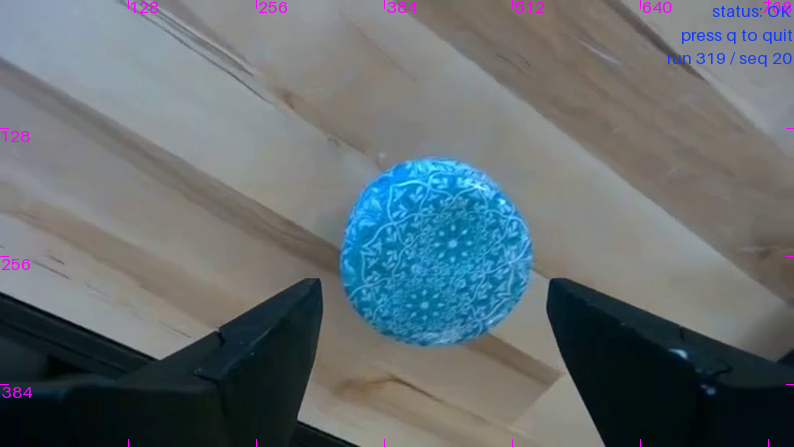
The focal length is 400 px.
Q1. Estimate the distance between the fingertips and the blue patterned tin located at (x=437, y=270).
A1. Around 18 mm, I'd say.

